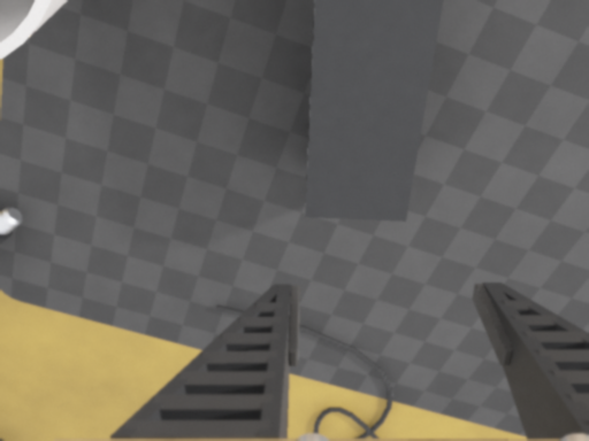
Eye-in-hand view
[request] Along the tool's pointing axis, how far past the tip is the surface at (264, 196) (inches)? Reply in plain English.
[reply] To be level with the surface at (264, 196), the gripper must still advance 5.9 inches.
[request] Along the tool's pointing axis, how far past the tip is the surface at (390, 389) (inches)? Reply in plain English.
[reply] To be level with the surface at (390, 389), the gripper must still advance 6.0 inches.
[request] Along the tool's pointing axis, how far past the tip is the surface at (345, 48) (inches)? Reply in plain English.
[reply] To be level with the surface at (345, 48), the gripper must still advance 3.8 inches.
